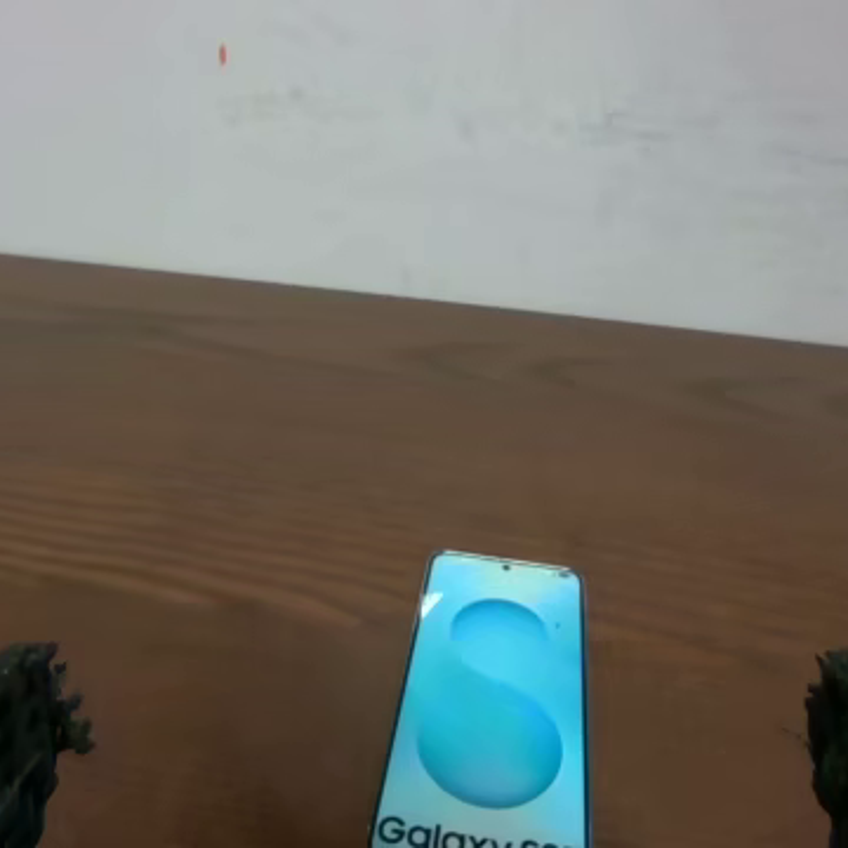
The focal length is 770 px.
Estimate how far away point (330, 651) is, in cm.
30.5
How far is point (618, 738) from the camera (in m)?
0.281
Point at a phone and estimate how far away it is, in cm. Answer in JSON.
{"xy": [484, 780], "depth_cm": 25.1}
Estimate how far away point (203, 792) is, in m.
0.250
